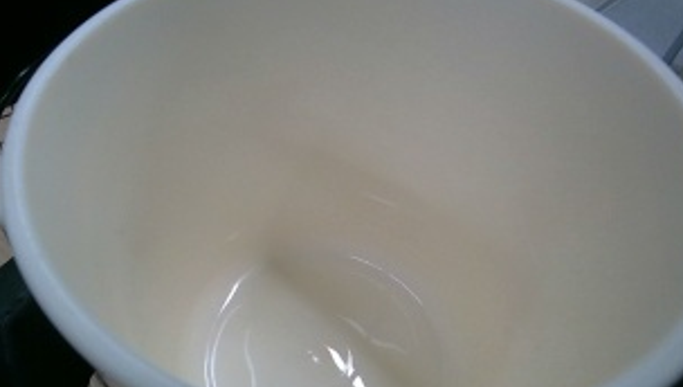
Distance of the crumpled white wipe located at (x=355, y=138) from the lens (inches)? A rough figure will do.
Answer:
I don't see any crumpled white wipe in this image.
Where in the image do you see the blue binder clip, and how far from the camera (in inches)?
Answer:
I don't see any blue binder clip in this image.
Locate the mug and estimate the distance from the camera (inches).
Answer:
(x=351, y=217), 7 inches
